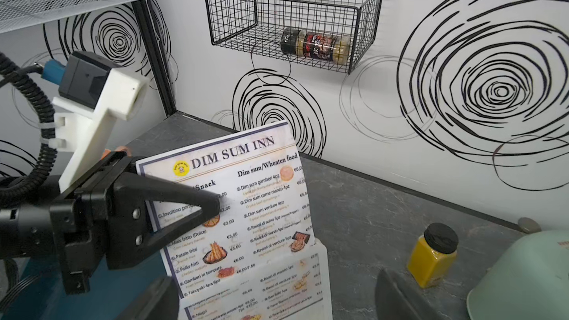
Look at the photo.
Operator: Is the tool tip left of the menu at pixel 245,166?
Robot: no
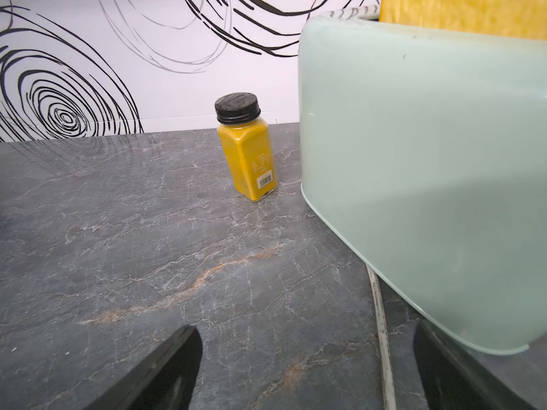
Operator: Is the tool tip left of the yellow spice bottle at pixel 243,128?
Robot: no
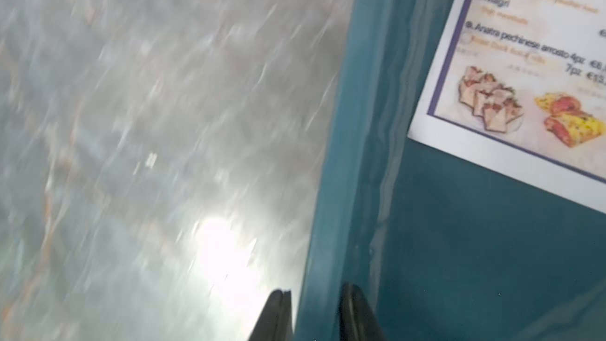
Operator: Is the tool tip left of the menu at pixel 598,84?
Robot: yes
